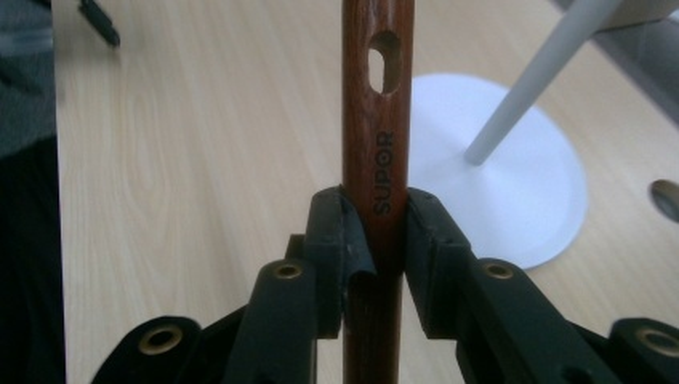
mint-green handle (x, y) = mint-green handle not found
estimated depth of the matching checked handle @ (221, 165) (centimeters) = not visible
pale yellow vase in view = false
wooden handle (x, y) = (377, 160)
